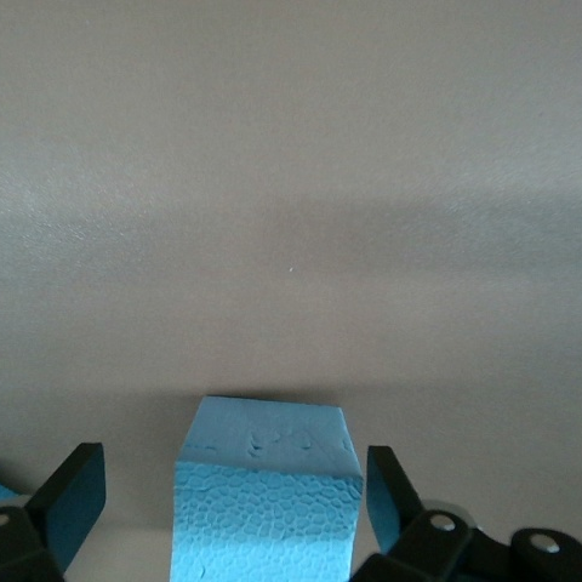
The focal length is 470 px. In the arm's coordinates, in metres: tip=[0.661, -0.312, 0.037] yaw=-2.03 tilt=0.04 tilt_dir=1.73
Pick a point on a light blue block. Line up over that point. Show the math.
Light blue block: pixel (267, 503)
Where the gripper would land: (235, 473)
Offset right in the image ≈ 0.011 m
Offset up in the image ≈ 0.000 m
Image right, in the arm's axes = (cos(yaw), sin(yaw)) = (cos(-2.03), sin(-2.03)) = (-0.443, -0.896)
Image up, in the arm's axes = (-sin(yaw), cos(yaw)) = (0.896, -0.443)
Move = offset right · image right + offset up · image up = 0.011 · (-0.443, -0.896) + 0.000 · (0.896, -0.443) = (-0.005, -0.010) m
New position = tip + move = (0.661, -0.312) + (-0.005, -0.010) = (0.656, -0.322) m
Distance to move = √((-0.005)² + (-0.010)²) = 0.011 m
Lined up before the move (within 0.02 m)? 0.011 < 0.02, so yes
